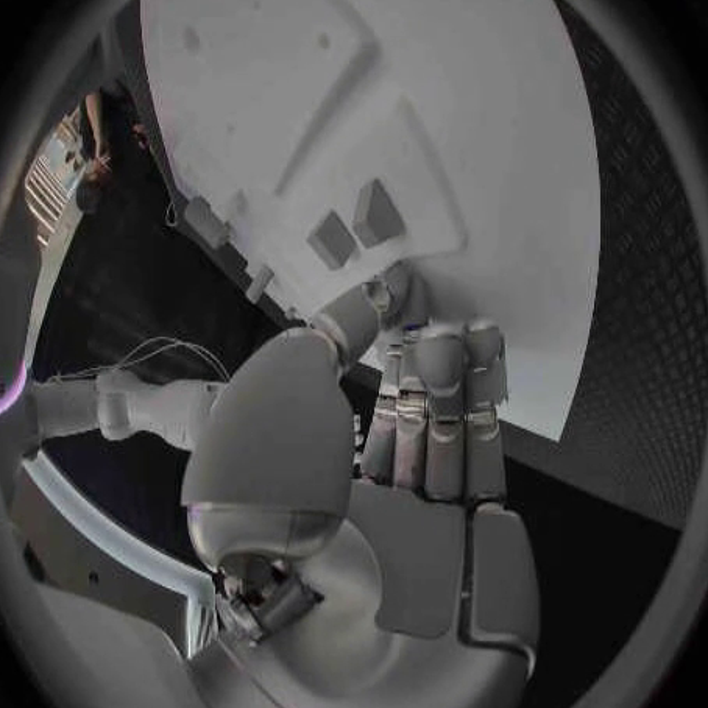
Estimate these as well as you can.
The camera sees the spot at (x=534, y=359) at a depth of 101 millimetres.
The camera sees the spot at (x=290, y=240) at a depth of 169 millimetres.
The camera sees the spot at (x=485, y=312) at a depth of 103 millimetres.
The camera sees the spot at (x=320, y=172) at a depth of 97 millimetres.
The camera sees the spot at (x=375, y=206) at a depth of 75 millimetres.
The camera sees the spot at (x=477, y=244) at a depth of 77 millimetres.
